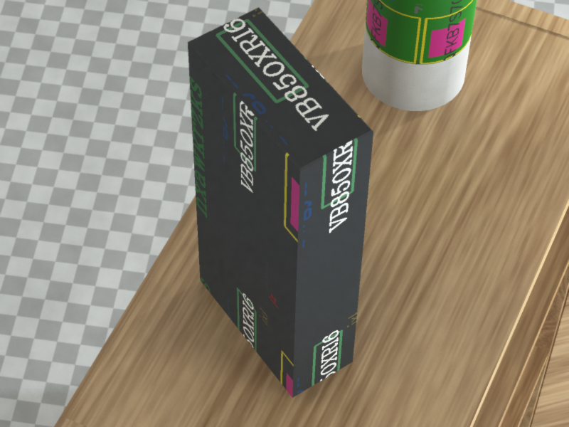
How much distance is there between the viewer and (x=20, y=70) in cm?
160.3

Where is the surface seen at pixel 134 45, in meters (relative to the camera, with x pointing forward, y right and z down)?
(1.625, -0.152, -0.170)

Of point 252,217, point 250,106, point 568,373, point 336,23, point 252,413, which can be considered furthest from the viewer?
point 568,373

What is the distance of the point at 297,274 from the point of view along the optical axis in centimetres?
71.6

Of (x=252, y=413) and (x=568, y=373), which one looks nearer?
(x=252, y=413)

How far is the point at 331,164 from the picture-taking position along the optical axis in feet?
2.185

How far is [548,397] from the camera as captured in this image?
1.281 metres

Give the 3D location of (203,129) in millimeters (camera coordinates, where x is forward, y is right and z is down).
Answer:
(731, -37, -38)

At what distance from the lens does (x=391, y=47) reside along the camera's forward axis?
2.891ft

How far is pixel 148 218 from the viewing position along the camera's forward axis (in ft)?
4.909

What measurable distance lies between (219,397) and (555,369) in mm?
505

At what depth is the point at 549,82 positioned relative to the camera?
0.931m

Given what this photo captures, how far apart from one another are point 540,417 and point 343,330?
0.562m

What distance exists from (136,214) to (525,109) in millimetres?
645

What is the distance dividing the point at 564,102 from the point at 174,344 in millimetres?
272

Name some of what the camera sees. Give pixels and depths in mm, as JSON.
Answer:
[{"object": "box", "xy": [278, 197], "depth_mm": 690}]

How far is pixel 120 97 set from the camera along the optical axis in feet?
5.195

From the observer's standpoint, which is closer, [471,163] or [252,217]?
[252,217]
